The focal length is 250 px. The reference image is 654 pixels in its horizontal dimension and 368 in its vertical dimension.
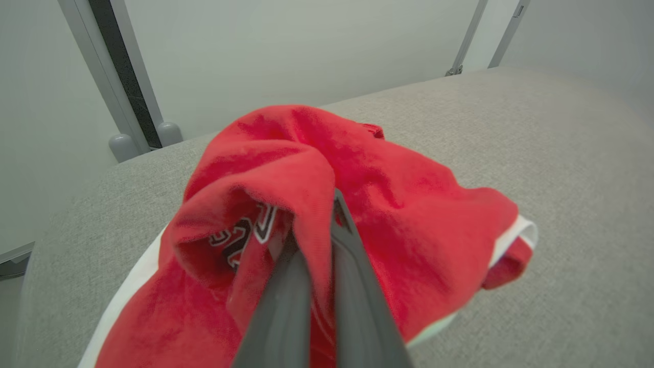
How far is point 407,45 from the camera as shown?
2.300 ft

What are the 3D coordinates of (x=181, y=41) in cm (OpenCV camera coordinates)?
(-23.4, -23.1, 39.7)

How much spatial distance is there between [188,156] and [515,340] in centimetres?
29.1

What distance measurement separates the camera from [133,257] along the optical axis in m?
0.166

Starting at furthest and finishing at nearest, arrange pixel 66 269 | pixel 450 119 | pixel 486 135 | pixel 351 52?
pixel 351 52, pixel 450 119, pixel 486 135, pixel 66 269

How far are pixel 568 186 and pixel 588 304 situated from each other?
126mm

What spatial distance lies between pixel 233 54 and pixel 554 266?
529 mm

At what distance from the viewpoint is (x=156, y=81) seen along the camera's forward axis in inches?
16.20

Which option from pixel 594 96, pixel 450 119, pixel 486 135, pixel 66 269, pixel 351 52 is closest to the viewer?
pixel 66 269

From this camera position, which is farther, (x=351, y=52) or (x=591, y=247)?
(x=351, y=52)

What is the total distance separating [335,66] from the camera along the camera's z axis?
1.989 feet

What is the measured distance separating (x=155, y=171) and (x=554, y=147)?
0.426 metres

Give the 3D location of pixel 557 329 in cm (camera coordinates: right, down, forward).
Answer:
(13.4, 8.5, 13.4)

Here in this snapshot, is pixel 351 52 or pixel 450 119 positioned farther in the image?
pixel 351 52

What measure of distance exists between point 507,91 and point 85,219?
591 millimetres

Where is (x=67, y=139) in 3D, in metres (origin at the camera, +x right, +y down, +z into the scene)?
(-0.410, -0.070, 0.379)

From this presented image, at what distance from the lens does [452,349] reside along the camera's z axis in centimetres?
12.6

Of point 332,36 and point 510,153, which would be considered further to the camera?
point 332,36

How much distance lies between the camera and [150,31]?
1.199 feet

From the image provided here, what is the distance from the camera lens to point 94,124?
39.2 cm

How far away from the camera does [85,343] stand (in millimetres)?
131

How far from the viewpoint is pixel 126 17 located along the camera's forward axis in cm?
34.0

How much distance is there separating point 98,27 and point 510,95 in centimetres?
63.7
